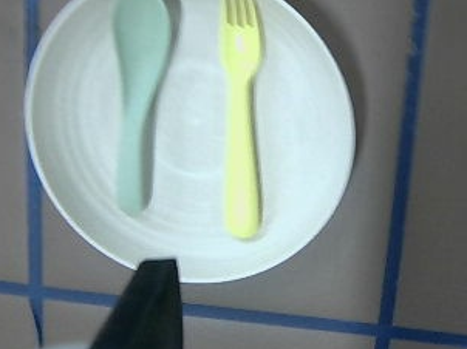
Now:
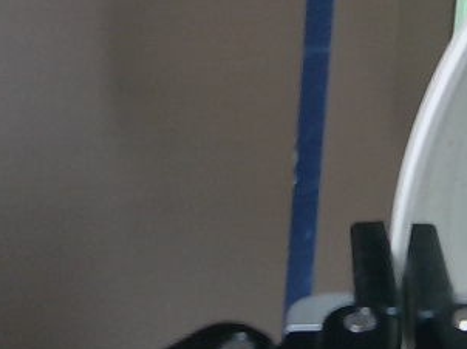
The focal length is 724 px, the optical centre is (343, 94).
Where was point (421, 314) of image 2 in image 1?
on the gripper
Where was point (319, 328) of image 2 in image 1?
on the gripper
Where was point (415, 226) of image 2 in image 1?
on the gripper
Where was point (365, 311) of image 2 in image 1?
on the gripper
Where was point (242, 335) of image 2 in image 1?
on the gripper
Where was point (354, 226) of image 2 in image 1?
on the gripper
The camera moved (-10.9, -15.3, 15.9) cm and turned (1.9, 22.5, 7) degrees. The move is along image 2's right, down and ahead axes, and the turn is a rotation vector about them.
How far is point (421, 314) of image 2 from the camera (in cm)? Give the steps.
Match in image 1: it moves with the camera, so can't triangulate
Depth by eye ~ 12.2 cm
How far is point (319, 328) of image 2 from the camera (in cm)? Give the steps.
Match in image 1: it moves with the camera, so can't triangulate
Depth by eye ~ 11.1 cm
